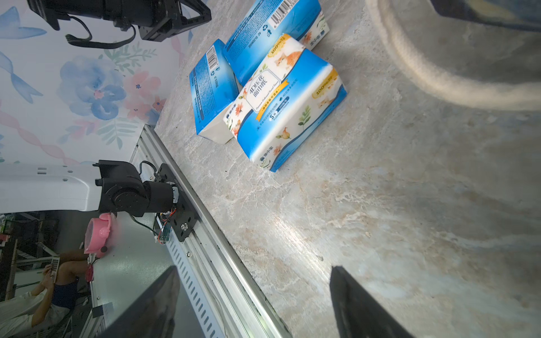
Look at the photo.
### How far off is the spot at (134, 191) from whoever took this picture? Answer in centimetres.
34.7 centimetres

### What's the distance to the white-fronted pack at (286, 96) from the camera position? Answer in centimetres.
22.0 centimetres

### How far is the spot at (267, 238) from me, looking through this camera? Answer in centimetres.
28.2 centimetres

### Please compare the spot at (376, 302) and the spot at (283, 100) and say which is nearer to the camera.
the spot at (376, 302)

### what depth is the spot at (102, 184) at
Answer in centimetres.
31.3 centimetres

